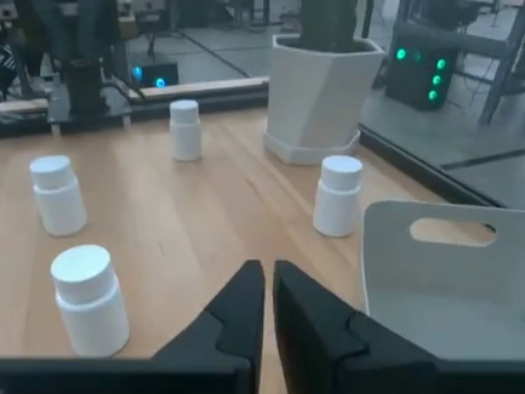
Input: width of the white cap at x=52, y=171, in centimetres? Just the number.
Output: 3.5
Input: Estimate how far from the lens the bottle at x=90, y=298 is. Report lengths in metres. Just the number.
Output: 0.242
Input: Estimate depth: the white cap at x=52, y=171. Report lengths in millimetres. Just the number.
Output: 351
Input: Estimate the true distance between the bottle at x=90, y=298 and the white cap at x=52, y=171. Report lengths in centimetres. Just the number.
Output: 16.0
